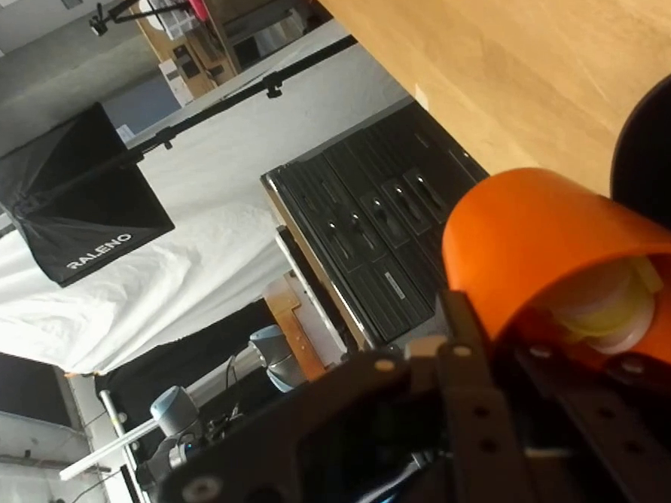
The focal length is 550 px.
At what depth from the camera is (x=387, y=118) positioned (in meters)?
1.783

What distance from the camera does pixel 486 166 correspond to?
484 mm

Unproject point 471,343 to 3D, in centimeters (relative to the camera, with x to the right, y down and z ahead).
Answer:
(3.2, 2.2, 13.0)

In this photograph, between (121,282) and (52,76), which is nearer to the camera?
(121,282)

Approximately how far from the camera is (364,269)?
1528mm

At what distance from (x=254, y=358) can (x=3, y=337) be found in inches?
37.76

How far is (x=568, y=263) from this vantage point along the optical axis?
0.129 metres

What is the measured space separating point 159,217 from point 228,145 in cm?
51.6

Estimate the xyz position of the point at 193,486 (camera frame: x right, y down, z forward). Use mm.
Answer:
(-22, 36, 86)

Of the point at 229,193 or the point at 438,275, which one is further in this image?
the point at 229,193

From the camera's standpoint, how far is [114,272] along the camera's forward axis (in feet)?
7.274

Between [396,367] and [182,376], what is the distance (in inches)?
112.49

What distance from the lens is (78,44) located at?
17.211 feet

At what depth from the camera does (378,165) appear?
5.527 ft

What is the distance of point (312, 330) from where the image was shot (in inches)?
77.43

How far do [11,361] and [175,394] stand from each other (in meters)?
3.350

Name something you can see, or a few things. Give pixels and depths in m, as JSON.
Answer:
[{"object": "orange cup", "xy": [528, 228], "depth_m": 0.151}]

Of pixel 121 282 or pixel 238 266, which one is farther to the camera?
pixel 238 266
